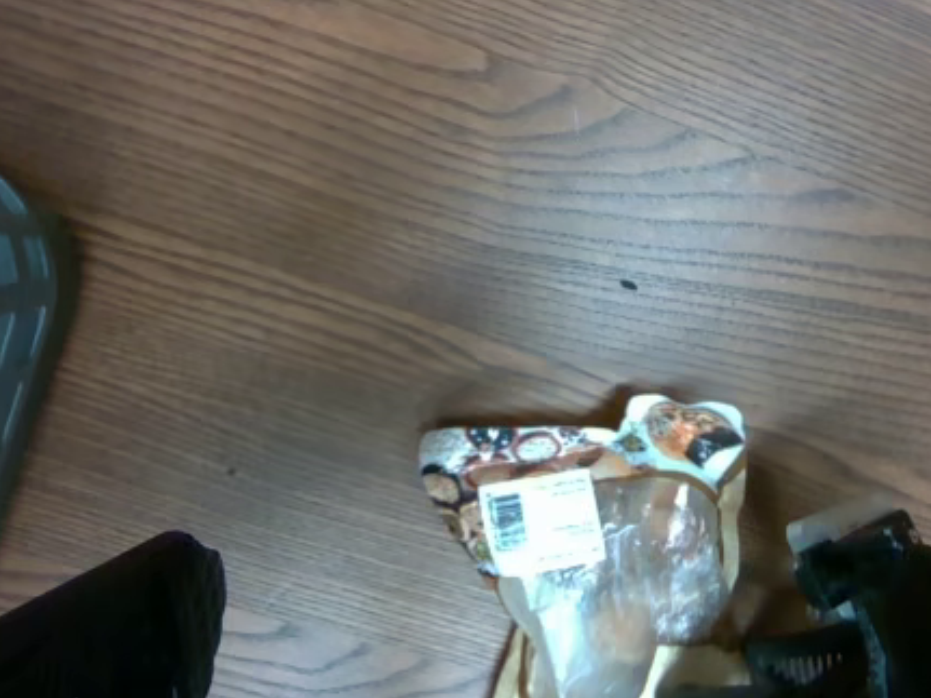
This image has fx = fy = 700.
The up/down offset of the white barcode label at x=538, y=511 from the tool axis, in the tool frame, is 5.3 in down.
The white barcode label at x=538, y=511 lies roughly 8.5 in from the fingertips.
